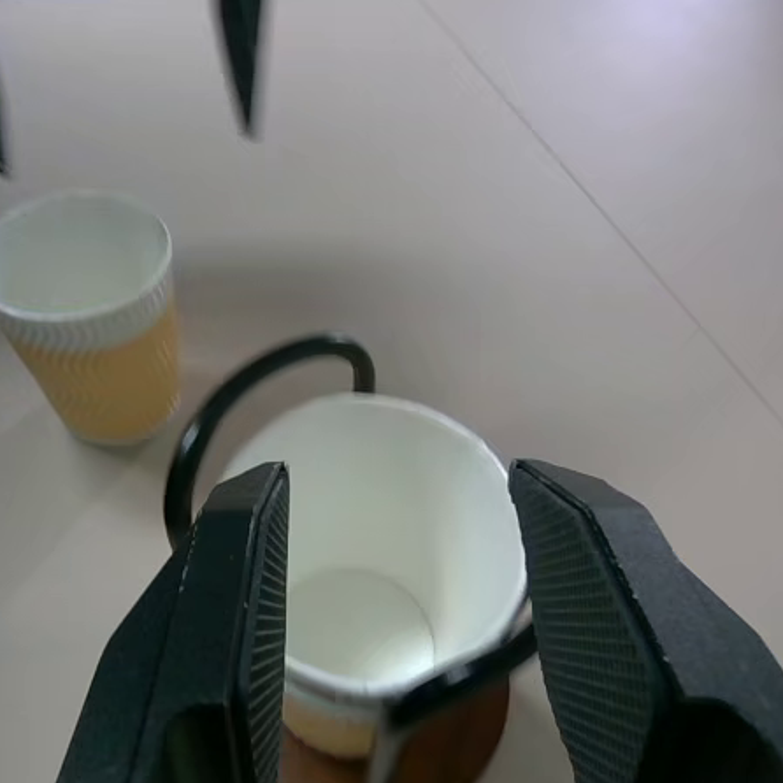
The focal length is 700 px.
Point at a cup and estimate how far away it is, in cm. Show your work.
Location: (72, 269)
Endpoints: (32, 203), (173, 410)
Size in pixels = √((173 - 32)² + (410 - 203)²) = 250 px
True size ≈ 9.9 cm
Distance from the camera = focal length × true size / size in pixels = 700 × 9.9 / 250 = 27.7 cm
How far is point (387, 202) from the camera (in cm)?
41.0
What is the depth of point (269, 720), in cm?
7.0
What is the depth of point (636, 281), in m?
0.376
